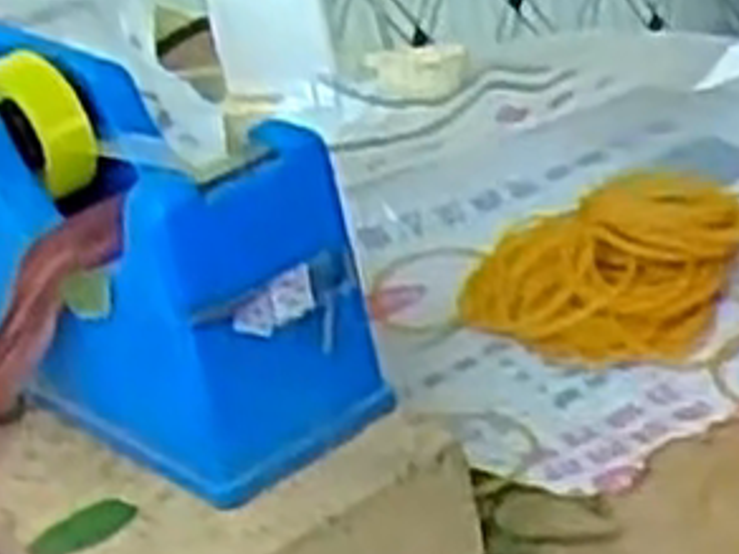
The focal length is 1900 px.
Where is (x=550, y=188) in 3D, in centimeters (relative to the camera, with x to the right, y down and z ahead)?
(7.9, -3.9, 82.9)

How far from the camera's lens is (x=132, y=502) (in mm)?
568

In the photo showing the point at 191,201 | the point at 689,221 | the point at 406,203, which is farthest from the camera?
the point at 406,203

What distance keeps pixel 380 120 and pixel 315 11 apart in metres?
0.134

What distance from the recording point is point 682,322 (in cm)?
68.7

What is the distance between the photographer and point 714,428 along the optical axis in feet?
2.092

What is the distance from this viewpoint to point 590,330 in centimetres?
68.6

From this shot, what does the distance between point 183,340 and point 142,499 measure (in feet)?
0.196

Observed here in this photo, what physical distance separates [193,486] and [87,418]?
0.057 meters

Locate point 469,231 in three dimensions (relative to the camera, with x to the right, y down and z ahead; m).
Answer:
(0.042, -0.019, 0.802)

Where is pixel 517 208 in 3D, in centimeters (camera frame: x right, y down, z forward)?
(6.4, -3.0, 82.1)

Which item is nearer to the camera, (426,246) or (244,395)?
(244,395)

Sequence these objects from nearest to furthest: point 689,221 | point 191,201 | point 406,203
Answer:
point 191,201 < point 689,221 < point 406,203

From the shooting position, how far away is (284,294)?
1.799 ft

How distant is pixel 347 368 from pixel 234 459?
0.043 metres

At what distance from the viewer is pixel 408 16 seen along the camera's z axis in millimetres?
1756

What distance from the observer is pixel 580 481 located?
0.624m

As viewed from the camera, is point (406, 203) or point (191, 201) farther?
point (406, 203)

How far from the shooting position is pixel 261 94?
0.880 meters

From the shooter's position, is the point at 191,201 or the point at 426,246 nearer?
the point at 191,201

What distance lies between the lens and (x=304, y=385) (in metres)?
0.558

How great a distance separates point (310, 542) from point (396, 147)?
10.76 inches

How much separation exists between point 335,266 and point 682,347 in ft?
0.568
